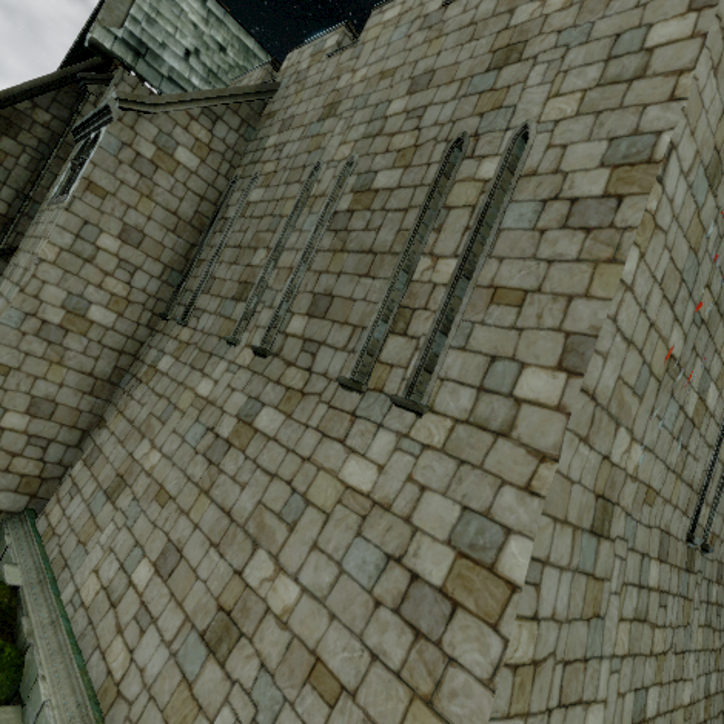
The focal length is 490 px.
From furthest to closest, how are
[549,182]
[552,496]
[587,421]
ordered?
[549,182], [587,421], [552,496]

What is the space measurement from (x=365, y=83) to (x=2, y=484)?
10028 mm

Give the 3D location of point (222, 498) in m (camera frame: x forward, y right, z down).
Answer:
(6.37, -1.79, 1.73)

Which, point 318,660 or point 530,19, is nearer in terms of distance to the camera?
point 318,660

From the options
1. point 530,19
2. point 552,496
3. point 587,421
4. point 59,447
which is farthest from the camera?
point 59,447

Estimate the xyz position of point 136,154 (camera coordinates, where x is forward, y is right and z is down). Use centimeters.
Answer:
(997, -471, -433)

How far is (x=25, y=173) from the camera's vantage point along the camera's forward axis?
1205cm

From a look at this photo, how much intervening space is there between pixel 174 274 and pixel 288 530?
24.9 feet

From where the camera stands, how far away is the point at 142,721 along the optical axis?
524 centimetres

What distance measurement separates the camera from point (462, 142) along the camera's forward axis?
6.41 m

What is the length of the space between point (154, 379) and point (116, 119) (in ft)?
17.4

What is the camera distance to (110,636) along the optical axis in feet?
20.4

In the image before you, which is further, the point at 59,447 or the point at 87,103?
the point at 87,103

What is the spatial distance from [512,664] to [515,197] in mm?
4407

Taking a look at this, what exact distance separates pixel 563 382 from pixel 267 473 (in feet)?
11.9

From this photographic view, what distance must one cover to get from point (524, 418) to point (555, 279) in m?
1.39

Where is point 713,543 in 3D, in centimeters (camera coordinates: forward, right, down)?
(858, 592, 302)

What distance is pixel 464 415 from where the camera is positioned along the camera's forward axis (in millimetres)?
4878

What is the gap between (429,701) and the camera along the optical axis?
3.78m

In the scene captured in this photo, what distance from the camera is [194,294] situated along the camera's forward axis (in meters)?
10.2

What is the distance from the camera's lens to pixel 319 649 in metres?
4.50

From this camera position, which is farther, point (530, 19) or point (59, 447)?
point (59, 447)

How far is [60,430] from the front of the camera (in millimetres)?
9874
